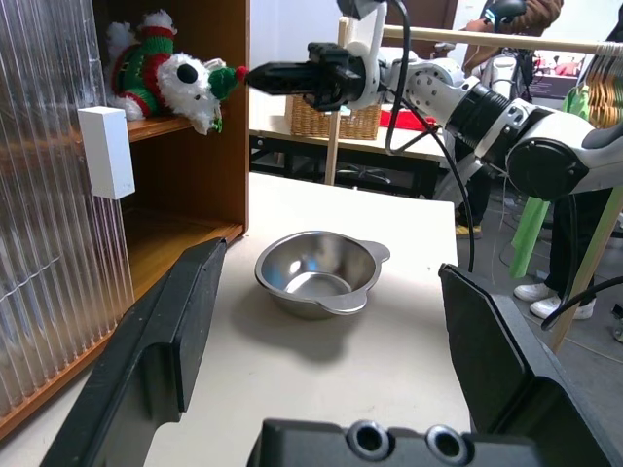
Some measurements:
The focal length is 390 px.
The steel bowl near column 318, row 274, as compared with the toy, is found further to the right in the image.
In this photo, the way the toy must go, left or right, to reach the wicker basket near column 306, row 125 is right.
the depth move for the steel bowl near column 318, row 274 to reach the wicker basket near column 306, row 125, relative to the camera, is farther
The way the steel bowl near column 318, row 274 must go, vertically in the frame, to land at the toy is up.
Sliding the wicker basket near column 306, row 125 over to the steel bowl near column 318, row 274 would move it in the image in this vertical direction: down.
